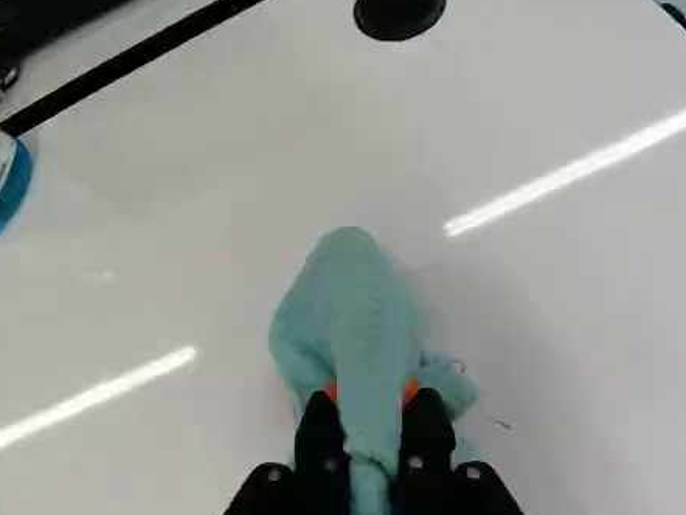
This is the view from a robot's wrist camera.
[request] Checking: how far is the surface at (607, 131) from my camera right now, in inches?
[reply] approximately 11.7 in
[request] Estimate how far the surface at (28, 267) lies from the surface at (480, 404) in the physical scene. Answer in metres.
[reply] approximately 0.431 m
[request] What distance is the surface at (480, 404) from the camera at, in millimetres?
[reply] approximately 239 mm
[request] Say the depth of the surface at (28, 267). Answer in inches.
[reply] approximately 14.9 in
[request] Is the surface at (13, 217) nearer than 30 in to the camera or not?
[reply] yes
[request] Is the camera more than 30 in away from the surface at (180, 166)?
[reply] no
